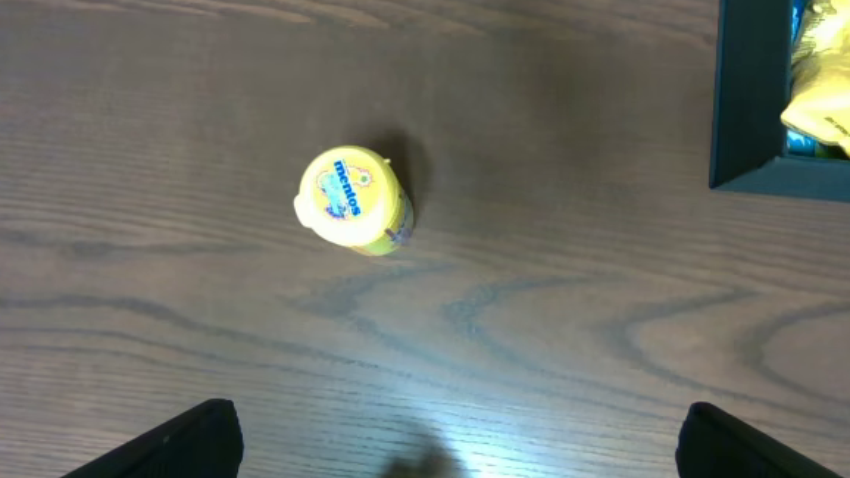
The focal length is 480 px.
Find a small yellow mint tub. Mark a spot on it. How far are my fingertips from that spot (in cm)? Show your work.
Where the fingertips would meet: at (450, 427), depth ≈ 9.5 cm
Small yellow mint tub: at (352, 200), depth ≈ 26.2 cm
Forward = object depth − fingertip depth = 26.2 − 9.5 = 16.7 cm
Right of the fingertips ≈ -5.5 cm
Down from the fingertips ≈ -6.5 cm
Straight-line distance = √(forward² + right² + down²) = √(16.7² + (-5.5)² + (-6.5)²) = 18.7 cm
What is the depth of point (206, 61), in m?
0.373
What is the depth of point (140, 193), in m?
0.365
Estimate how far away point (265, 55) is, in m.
0.371
